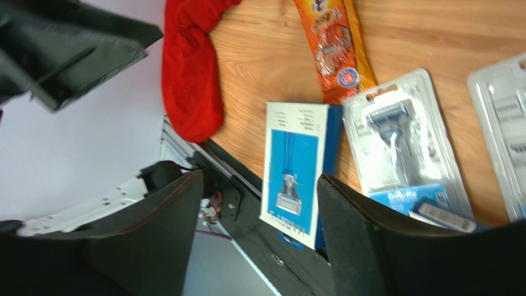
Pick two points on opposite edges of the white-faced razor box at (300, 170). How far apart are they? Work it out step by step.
Actual size ≈ 18.7 cm
Edges: (296, 240), (305, 103)
Size in pixels = √((305 - 296)² + (240 - 103)²) = 137 px
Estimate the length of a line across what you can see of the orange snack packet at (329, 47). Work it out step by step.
Actual size ≈ 5.9 cm
Edges: (312, 52), (361, 38)
Size in pixels = √((361 - 312)² + (52 - 38)²) = 51 px
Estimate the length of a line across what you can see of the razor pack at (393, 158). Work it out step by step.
Actual size ≈ 10.0 cm
Edges: (357, 170), (448, 141)
Size in pixels = √((448 - 357)² + (170 - 141)²) = 96 px
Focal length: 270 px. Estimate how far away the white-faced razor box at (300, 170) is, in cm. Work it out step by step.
Distance from the camera = focal length · actual size / size in pixels = 270 · 18.7 / 137 = 36.9 cm
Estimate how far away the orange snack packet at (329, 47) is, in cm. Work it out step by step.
Distance from the camera = focal length · actual size / size in pixels = 270 · 5.9 / 51 = 31.2 cm
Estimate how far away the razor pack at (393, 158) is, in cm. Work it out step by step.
Distance from the camera = focal length · actual size / size in pixels = 270 · 10.0 / 96 = 28.1 cm
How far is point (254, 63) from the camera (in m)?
0.471
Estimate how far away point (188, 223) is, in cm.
12.8
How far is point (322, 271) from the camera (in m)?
0.378
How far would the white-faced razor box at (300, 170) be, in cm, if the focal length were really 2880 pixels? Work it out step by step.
Distance from the camera = focal length · actual size / size in pixels = 2880 · 18.7 / 137 = 393.1 cm
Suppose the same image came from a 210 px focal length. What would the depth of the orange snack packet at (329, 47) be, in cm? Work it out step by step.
Distance from the camera = focal length · actual size / size in pixels = 210 · 5.9 / 51 = 24.3 cm
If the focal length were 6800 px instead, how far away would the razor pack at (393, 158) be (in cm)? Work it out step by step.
Distance from the camera = focal length · actual size / size in pixels = 6800 · 10.0 / 96 = 708.3 cm
